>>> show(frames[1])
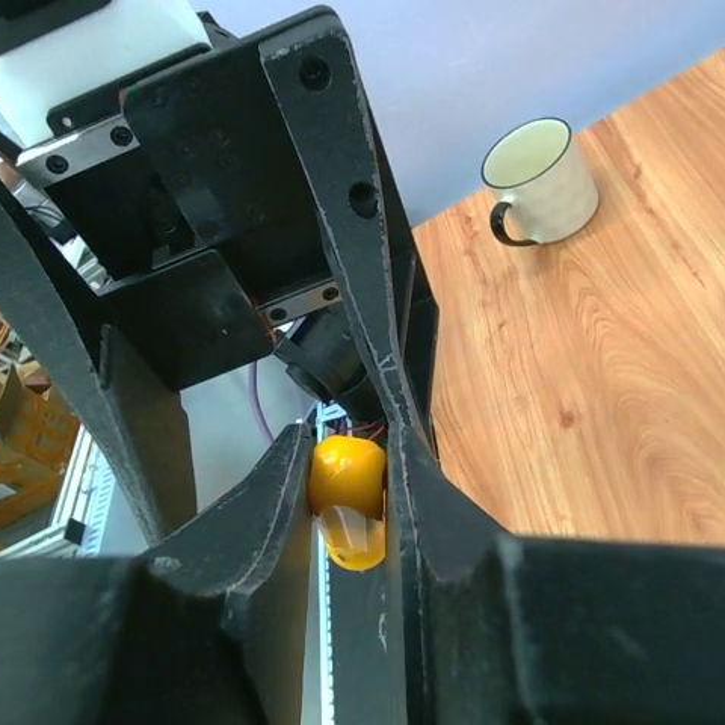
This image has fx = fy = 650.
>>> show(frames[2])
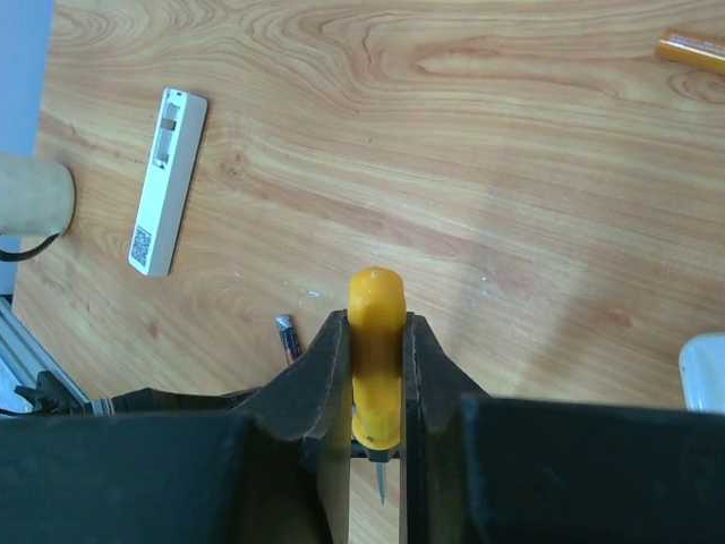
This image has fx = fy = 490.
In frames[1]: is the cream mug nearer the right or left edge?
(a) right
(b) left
a
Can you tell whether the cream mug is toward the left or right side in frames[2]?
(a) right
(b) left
b
